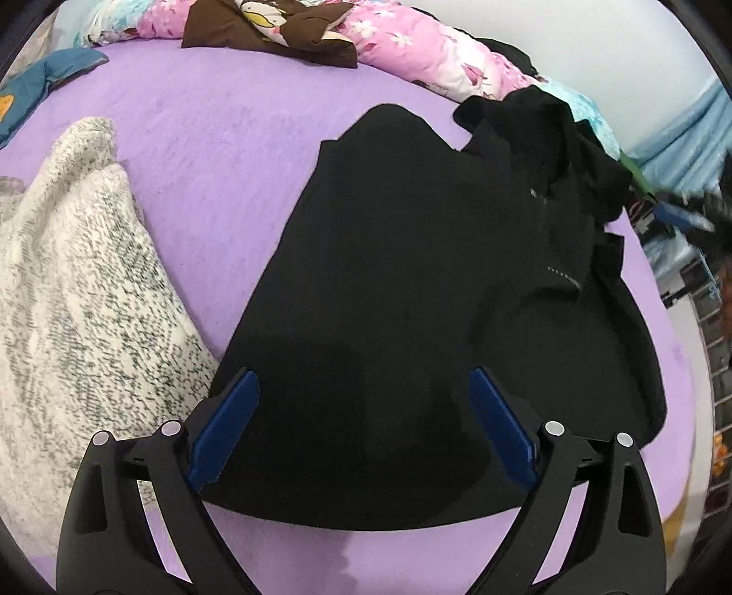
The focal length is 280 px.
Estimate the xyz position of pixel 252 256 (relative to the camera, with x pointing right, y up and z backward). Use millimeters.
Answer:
(-79, 31, -192)

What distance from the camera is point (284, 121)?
0.297m

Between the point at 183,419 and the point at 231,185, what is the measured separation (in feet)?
0.670

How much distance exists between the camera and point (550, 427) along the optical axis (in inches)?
2.57

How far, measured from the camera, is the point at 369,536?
13.5 centimetres

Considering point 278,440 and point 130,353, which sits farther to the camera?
point 278,440

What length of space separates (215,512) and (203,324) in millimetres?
118

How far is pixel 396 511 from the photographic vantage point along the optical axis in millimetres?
125

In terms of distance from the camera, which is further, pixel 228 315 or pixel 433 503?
pixel 228 315

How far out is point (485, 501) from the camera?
0.137 meters

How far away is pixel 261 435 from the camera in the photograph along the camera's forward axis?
0.412 ft

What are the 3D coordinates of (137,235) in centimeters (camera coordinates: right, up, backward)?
(-11.1, 3.2, -10.6)

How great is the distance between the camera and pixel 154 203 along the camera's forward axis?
0.614 feet

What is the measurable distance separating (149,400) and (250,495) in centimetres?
7.1

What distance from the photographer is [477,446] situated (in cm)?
14.8

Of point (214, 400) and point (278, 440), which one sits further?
point (278, 440)

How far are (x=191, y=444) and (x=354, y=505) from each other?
0.103 meters
